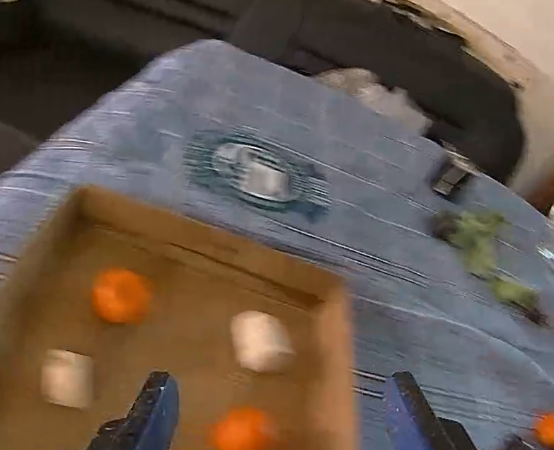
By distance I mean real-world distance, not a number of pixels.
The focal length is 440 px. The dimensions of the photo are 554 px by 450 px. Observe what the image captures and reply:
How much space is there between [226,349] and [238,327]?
0.068 ft

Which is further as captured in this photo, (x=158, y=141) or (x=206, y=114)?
(x=206, y=114)

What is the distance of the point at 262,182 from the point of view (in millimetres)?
430

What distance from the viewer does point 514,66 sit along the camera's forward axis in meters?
1.405

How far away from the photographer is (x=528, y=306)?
469 millimetres

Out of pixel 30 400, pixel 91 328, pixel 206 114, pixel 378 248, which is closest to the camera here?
pixel 30 400

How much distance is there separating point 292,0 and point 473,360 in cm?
120.2

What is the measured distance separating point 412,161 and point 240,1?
0.892 m

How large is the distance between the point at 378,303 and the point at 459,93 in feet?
3.961

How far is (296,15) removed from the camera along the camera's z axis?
1.235 meters

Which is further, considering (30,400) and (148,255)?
(148,255)

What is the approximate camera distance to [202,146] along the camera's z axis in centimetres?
43.3

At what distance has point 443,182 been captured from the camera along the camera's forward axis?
0.581 m

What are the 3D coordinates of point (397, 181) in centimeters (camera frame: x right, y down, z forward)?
(15.9, -5.9, 56.2)

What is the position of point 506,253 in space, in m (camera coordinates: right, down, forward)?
(0.325, 0.035, 0.558)

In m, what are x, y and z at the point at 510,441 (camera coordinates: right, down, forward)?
(0.196, 0.176, 0.292)

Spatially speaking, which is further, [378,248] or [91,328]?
[378,248]

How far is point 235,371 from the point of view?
10.15 inches

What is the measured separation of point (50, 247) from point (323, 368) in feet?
0.640

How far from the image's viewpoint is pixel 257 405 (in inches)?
9.67

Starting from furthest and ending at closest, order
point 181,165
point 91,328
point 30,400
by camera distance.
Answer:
point 181,165 > point 91,328 > point 30,400

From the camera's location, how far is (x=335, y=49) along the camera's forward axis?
1269 mm

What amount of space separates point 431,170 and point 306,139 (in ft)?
0.765
